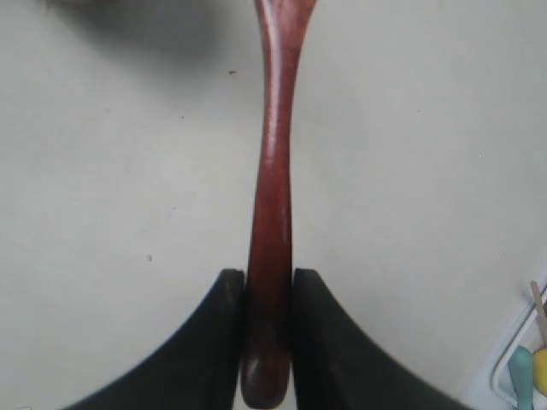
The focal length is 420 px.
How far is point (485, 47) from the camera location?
1.133 feet

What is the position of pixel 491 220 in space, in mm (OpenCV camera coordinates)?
(214, 32, 414)

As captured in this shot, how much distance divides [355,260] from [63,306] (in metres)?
0.206

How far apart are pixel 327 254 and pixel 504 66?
226 millimetres

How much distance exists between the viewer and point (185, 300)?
0.262m

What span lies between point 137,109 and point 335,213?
158 mm

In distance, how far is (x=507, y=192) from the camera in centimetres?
41.5

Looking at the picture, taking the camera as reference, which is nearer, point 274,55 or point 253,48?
point 274,55

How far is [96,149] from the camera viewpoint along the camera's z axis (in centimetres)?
21.4

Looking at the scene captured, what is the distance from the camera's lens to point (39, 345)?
224 mm

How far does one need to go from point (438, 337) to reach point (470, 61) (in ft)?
0.858

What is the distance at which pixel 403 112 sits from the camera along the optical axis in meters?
0.318

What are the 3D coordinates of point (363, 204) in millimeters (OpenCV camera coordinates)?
(69, 13, 321)

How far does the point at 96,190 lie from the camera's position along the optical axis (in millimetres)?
219

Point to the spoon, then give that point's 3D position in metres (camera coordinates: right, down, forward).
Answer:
[273, 171], at (0.000, -0.004, 0.110)

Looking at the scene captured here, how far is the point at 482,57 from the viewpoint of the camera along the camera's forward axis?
34.6cm

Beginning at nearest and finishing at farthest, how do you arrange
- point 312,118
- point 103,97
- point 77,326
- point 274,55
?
point 274,55
point 103,97
point 77,326
point 312,118

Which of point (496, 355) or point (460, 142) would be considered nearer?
point (460, 142)
